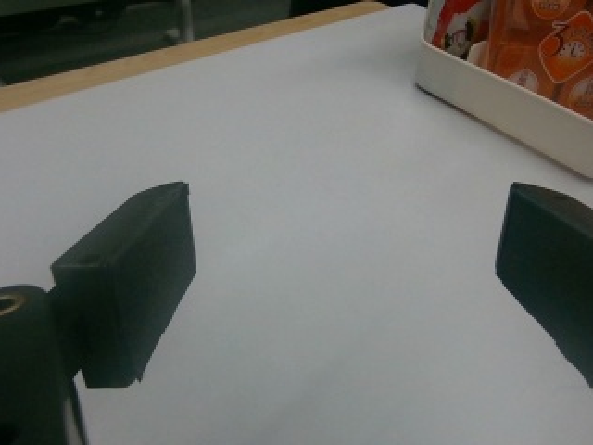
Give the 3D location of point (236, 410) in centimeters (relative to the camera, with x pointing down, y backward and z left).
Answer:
(8.9, -19.2, 2.8)

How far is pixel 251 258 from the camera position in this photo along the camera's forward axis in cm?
25.4

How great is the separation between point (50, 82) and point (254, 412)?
36.4 cm

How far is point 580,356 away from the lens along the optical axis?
0.251ft

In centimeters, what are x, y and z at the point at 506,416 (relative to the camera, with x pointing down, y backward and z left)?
(9.9, -19.8, -10.8)

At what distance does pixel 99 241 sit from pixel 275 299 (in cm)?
17.0

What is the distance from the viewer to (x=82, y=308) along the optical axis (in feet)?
0.221

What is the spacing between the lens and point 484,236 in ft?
0.932

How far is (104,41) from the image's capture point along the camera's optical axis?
5.985 feet

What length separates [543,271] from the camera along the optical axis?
8.5cm

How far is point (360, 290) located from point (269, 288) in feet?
0.180

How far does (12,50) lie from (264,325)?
2006 mm

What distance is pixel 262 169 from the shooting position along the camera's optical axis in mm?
313

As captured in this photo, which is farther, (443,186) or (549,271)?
(443,186)

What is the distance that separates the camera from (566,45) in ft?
1.125

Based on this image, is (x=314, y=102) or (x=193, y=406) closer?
(x=193, y=406)

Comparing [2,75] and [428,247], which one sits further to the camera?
[2,75]
